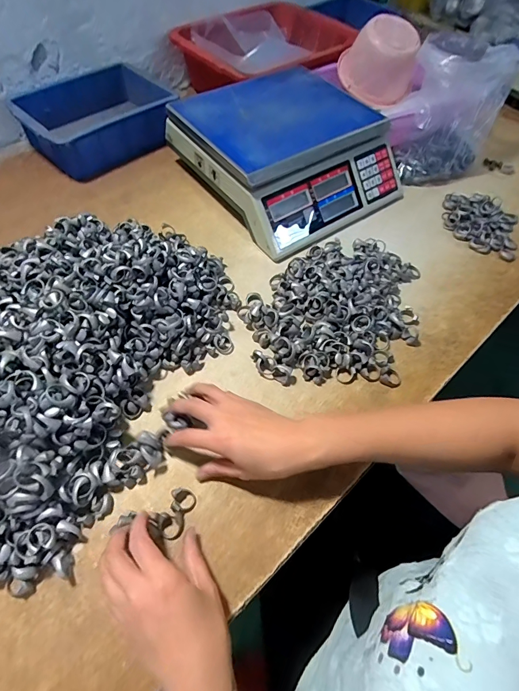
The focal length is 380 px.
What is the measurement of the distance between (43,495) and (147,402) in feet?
0.440

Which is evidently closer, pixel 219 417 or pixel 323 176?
pixel 219 417

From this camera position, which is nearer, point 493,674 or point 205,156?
point 493,674

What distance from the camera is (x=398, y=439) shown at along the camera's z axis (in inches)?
13.77

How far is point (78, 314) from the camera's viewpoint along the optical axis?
0.397 m

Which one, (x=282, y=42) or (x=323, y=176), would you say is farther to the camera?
(x=282, y=42)

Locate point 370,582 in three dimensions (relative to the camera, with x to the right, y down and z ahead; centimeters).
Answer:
(13.2, 28.2, 45.6)

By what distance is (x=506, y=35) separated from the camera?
97.6 centimetres

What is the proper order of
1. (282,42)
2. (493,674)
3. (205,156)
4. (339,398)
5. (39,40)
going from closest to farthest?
1. (493,674)
2. (339,398)
3. (205,156)
4. (39,40)
5. (282,42)

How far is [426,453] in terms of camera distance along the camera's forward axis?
34.8 cm

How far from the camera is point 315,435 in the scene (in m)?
0.356

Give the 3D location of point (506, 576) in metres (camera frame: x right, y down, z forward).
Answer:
(0.137, 0.128, 0.213)

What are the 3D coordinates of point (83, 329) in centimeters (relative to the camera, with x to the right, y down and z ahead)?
(-17.9, -1.7, 39.1)

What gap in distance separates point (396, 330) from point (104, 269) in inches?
14.41

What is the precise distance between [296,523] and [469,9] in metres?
1.344

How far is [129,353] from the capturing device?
42.3cm

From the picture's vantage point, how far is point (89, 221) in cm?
51.0

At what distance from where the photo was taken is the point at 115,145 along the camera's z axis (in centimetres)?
64.8

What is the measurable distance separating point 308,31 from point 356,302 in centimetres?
74.4

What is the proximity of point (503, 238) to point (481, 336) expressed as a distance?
21.2 cm

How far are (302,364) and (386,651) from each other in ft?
0.942

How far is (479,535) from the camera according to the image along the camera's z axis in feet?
0.803

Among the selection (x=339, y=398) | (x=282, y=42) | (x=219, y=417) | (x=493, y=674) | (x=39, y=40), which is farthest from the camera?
(x=282, y=42)
